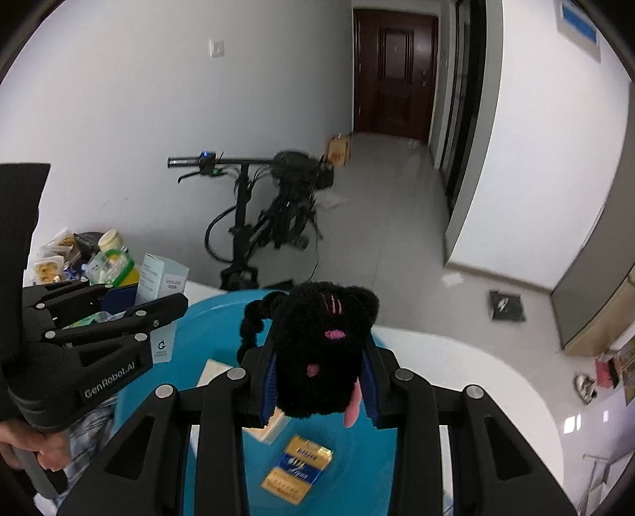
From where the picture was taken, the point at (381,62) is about 250.5 cm away.
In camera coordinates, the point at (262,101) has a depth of 122.0 cm.
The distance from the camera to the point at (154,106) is 60.7 cm.
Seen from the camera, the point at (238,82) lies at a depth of 96.7 cm.
